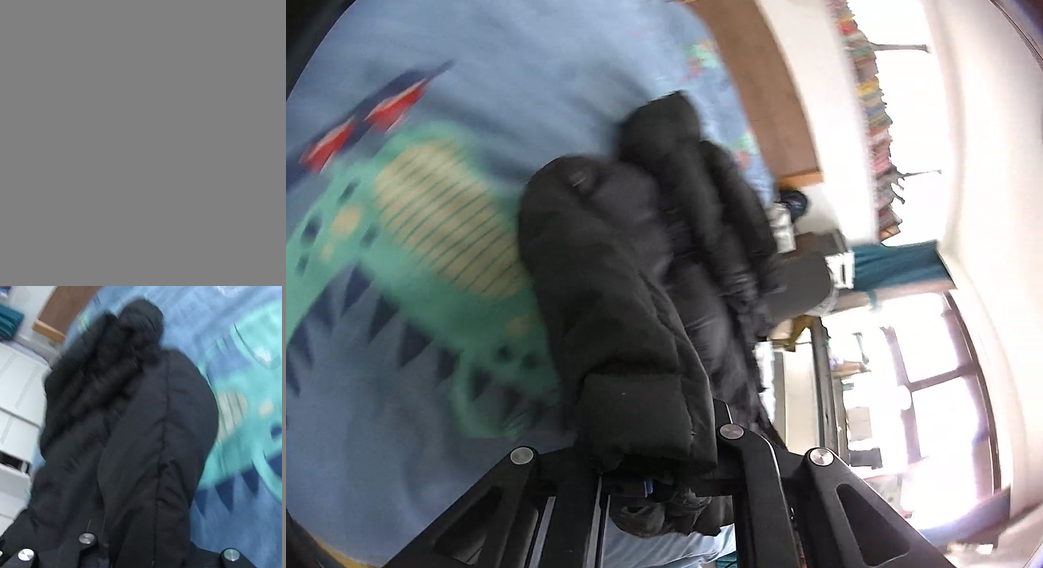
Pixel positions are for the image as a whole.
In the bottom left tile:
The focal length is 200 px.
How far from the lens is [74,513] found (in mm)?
205

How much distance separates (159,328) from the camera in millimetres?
357

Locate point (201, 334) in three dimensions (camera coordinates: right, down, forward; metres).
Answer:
(0.090, -0.139, 0.266)

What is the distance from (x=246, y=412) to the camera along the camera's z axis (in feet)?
0.55

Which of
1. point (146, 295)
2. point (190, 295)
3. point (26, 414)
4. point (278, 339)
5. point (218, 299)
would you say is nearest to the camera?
point (278, 339)

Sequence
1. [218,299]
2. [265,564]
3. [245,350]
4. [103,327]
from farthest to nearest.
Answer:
[103,327] → [218,299] → [245,350] → [265,564]

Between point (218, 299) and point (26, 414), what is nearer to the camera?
point (218, 299)

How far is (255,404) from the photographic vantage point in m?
0.16

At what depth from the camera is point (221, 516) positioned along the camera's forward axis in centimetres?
14.7

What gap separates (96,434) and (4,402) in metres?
1.53

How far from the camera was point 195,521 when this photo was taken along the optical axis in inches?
6.40

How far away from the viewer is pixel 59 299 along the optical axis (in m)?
1.50

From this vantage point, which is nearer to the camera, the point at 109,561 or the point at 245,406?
the point at 109,561

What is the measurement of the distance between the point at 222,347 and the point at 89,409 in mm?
223

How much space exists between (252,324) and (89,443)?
0.891 feet

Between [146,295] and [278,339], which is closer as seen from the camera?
[278,339]

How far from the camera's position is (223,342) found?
0.733 ft

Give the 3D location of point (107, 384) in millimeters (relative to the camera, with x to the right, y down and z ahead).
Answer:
(-49, -63, 283)

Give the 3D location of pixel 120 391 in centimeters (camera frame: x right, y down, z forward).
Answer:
(-2.9, -5.0, 28.1)

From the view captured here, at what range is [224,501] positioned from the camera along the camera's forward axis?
0.495ft

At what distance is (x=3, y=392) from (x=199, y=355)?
1.70m

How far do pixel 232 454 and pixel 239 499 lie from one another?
41 millimetres

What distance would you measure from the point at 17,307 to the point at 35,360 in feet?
2.18
